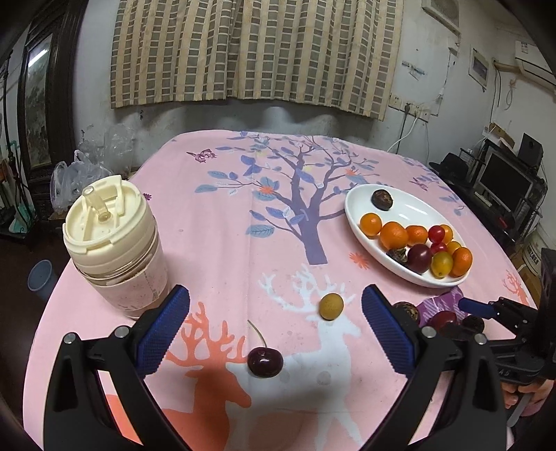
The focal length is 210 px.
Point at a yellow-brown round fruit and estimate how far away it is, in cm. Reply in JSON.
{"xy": [331, 306], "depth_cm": 19.7}
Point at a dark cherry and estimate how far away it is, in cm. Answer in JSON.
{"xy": [265, 362], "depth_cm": 14.4}
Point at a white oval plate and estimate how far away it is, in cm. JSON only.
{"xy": [354, 205], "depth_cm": 34.5}
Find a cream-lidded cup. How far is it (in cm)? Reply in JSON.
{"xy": [115, 246], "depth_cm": 11.0}
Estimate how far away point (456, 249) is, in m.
0.26
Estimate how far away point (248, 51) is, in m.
0.64
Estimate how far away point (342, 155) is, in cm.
55.6
